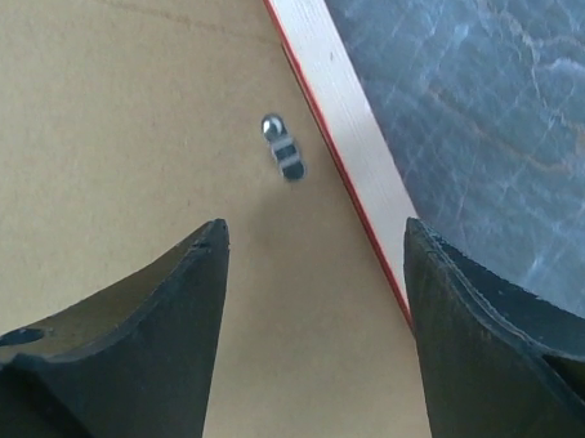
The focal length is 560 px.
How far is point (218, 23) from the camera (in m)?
0.176
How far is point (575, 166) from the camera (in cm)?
21.2
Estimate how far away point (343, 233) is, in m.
0.188
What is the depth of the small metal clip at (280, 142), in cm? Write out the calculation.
True span ≈ 2.3 cm
Endpoints: (267, 115), (299, 179)
Span in the image = √((299 − 267)² + (179 − 115)²) = 72 px
Depth = focal length × true span ÷ span in the image = 560 × 2.3 ÷ 72 = 17.9 cm
